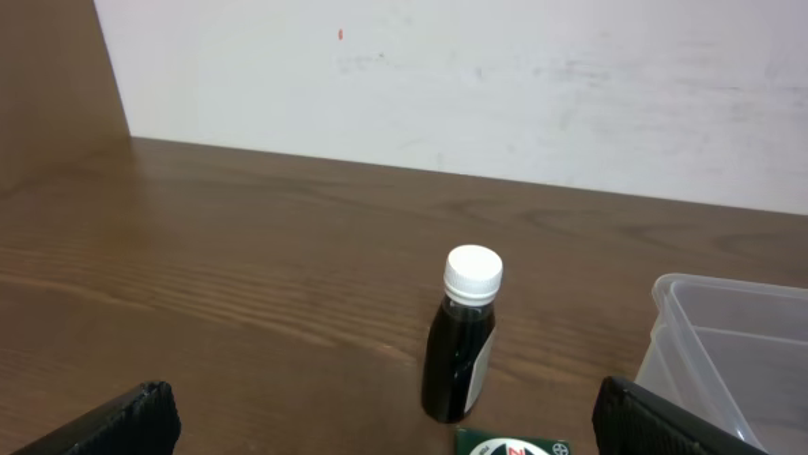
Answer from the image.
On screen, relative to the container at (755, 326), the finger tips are lower.
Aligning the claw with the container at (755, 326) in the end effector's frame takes 8.5 inches right and 3.1 inches down.
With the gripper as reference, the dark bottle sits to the right.
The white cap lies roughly 5.8 inches from the fingertips.
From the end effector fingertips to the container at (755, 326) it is 10.5 inches.
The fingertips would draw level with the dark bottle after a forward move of 4.9 inches.
